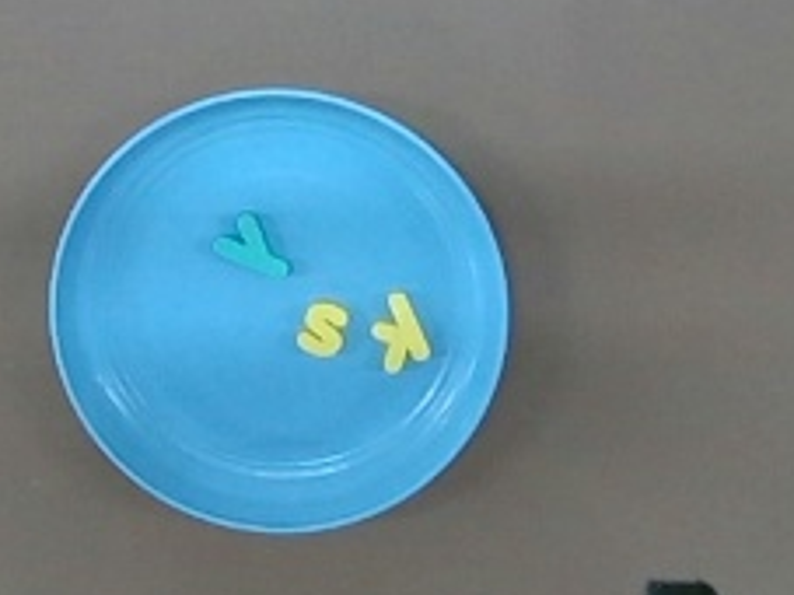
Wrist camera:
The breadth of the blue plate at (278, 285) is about 197 mm.
